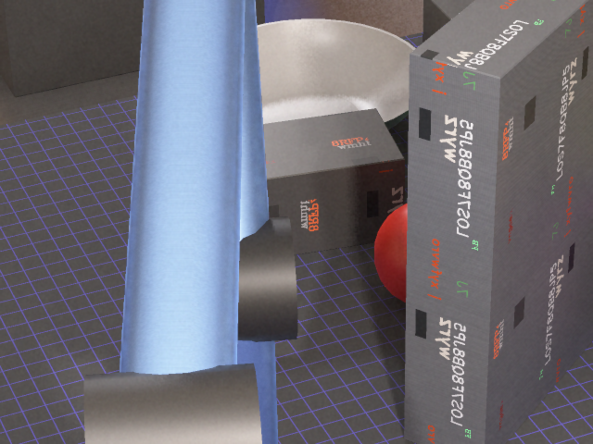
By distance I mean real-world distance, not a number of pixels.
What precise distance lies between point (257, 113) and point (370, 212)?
38.0cm

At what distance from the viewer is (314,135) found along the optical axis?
1.409 m

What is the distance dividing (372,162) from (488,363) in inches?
10.29

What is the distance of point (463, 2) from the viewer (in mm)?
1588

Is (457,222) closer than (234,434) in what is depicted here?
No

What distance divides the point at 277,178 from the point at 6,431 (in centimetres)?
26.7

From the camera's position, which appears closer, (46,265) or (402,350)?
(402,350)

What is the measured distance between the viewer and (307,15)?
3.535 m

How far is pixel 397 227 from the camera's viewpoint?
1.314 meters

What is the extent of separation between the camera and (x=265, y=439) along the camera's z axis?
42.50 inches

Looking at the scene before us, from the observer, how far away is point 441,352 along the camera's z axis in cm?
117.1

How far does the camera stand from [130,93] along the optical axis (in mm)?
3304

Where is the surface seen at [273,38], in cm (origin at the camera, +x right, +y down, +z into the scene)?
(-1.9, -15.3, 161.3)

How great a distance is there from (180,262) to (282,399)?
1.402 ft

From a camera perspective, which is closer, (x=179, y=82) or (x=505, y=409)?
(x=179, y=82)

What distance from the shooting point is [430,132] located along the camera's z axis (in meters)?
1.094

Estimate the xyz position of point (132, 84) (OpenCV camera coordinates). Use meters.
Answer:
(-0.282, -0.236, 3.331)
